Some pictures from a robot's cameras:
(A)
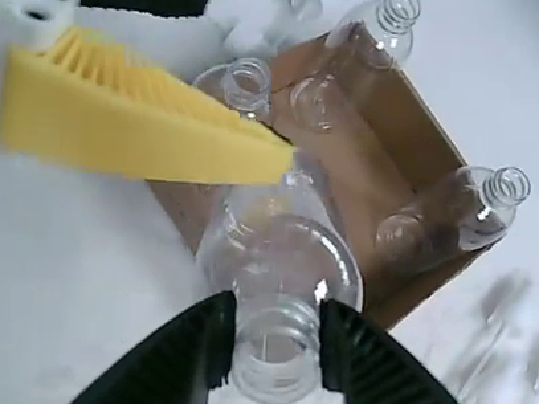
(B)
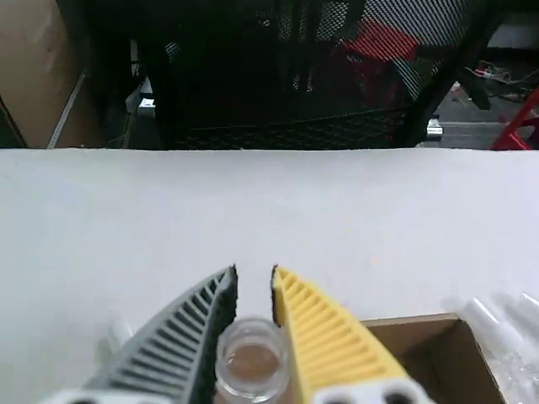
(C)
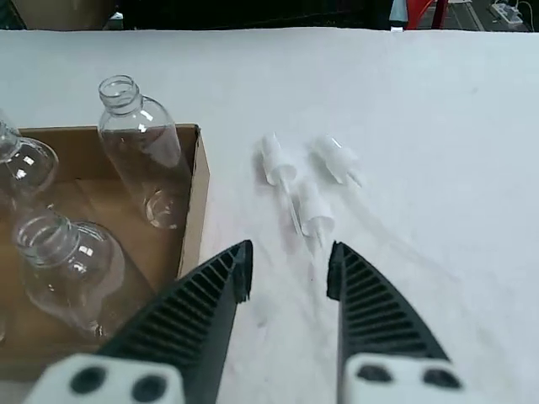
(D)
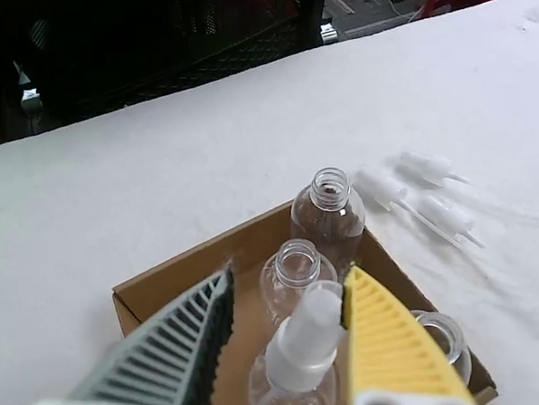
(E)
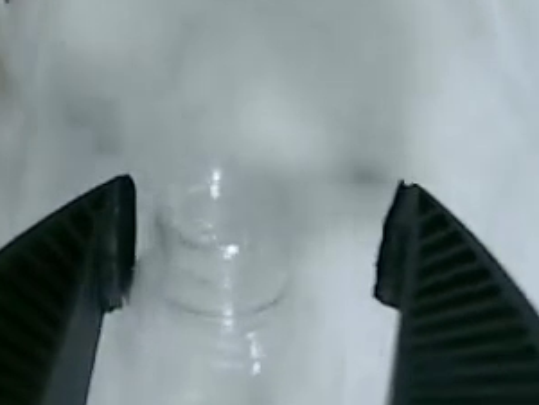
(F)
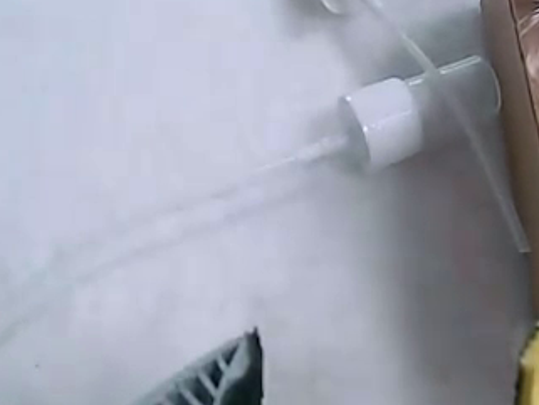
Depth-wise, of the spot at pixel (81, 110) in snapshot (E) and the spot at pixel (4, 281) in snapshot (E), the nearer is the spot at pixel (4, 281) in snapshot (E).
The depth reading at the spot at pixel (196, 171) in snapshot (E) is 14 centimeters.
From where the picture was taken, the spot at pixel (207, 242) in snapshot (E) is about 15 centimeters away.
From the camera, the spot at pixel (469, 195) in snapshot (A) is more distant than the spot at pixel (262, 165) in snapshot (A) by 12 centimeters.
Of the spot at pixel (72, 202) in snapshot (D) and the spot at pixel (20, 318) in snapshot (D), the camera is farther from the spot at pixel (72, 202) in snapshot (D).
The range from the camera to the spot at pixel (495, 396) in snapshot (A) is 37 centimeters.
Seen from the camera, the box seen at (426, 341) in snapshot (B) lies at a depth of 25 centimeters.
